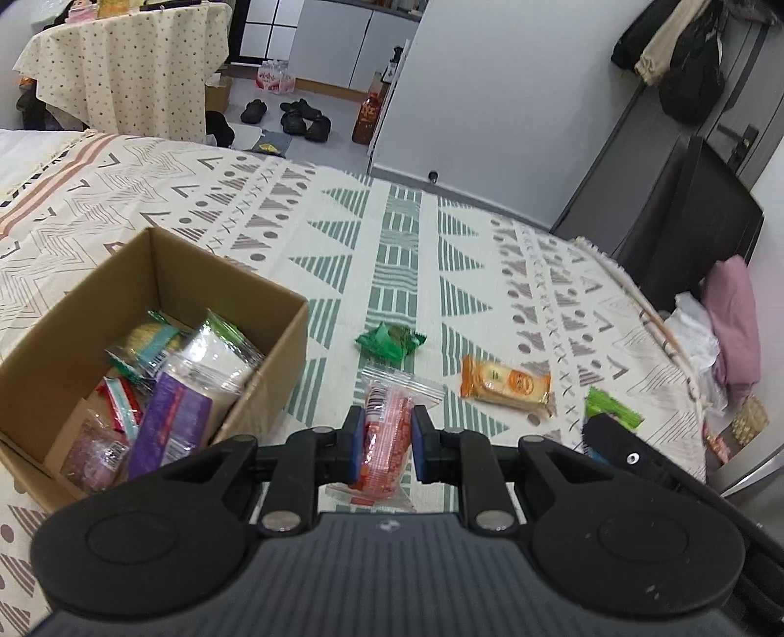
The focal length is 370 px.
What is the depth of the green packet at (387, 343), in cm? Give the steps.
True size ≈ 3.5 cm
Opposite edges: (381, 357), (398, 324)
Size in pixels = √((398 - 381)² + (357 - 324)²) = 37 px
Distance = focal length × true size / size in pixels = 370 × 3.5 / 37 = 35.0 cm
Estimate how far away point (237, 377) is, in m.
0.23
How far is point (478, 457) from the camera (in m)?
0.09
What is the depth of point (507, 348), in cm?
40.1
